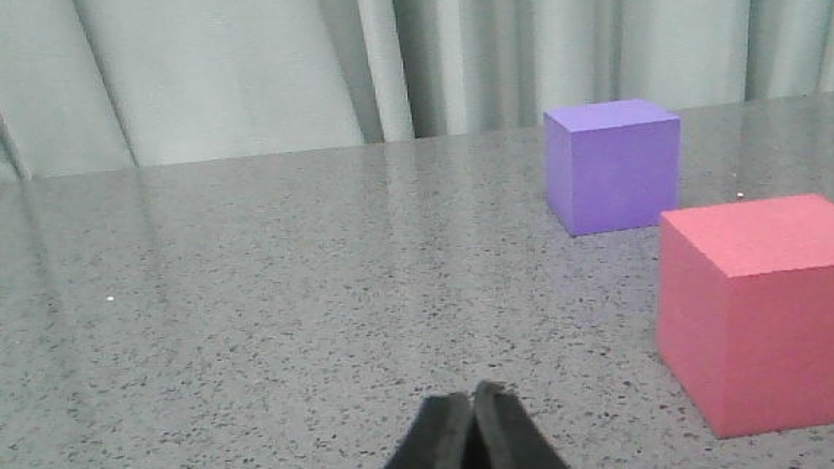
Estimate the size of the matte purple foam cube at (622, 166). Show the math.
Real size ≈ 7.8 cm
Endpoints: (546, 168), (676, 165)
Size in the image = √((676 − 546)² + (168 − 165)²) = 130 px
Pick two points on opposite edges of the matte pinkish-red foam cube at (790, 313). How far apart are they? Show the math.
Real size ≈ 8.0 cm
Endpoints: (777, 199), (803, 426)
Size in the image = √((803 − 777)² + (426 − 199)²) = 228 px
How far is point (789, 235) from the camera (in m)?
0.23
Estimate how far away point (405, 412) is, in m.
0.26
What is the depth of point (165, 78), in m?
0.60
